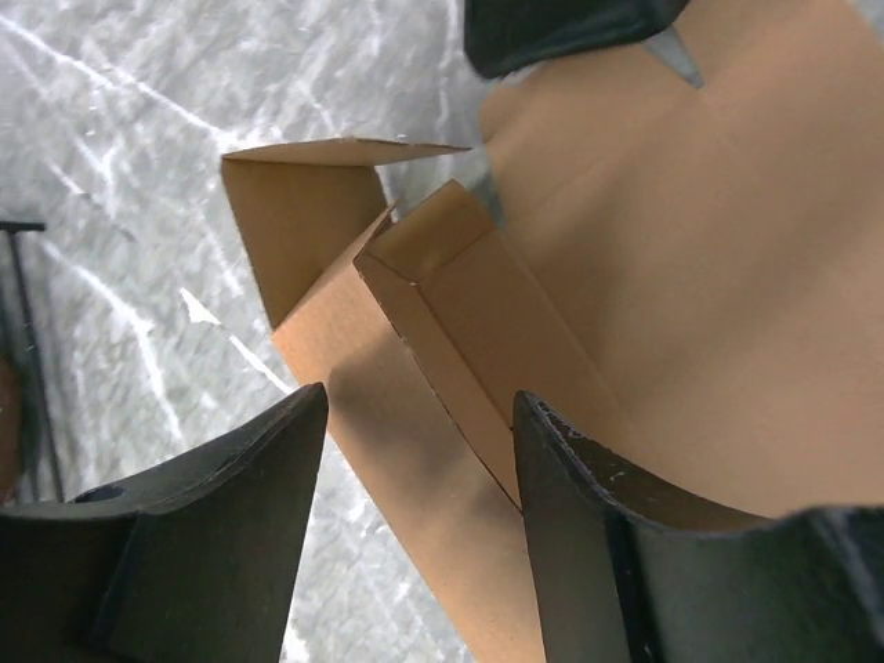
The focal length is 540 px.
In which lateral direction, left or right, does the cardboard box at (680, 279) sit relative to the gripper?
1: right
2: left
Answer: 1
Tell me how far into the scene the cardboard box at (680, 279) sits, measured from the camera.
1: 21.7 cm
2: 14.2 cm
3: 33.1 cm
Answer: 1
